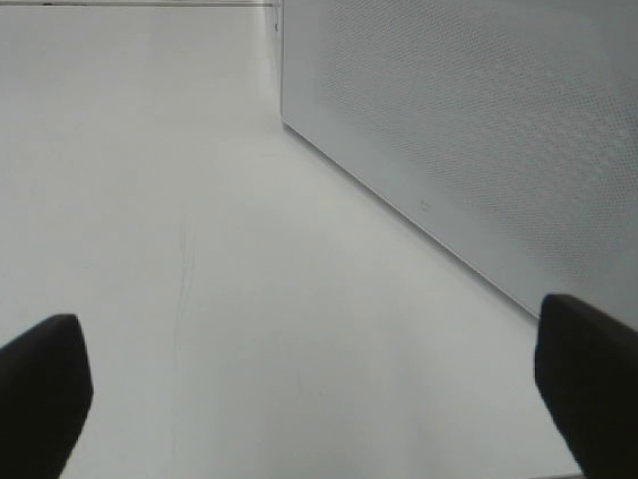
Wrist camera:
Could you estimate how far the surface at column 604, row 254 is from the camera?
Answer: 33.7 centimeters
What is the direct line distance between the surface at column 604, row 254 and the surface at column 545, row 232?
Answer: 3.8 centimeters
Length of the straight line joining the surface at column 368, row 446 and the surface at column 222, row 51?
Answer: 44.8 centimeters
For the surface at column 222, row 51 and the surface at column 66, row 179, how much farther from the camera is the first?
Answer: 13.2 centimeters
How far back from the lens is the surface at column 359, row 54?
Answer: 40.3 centimeters
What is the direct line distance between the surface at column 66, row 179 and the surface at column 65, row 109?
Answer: 9.8 centimeters
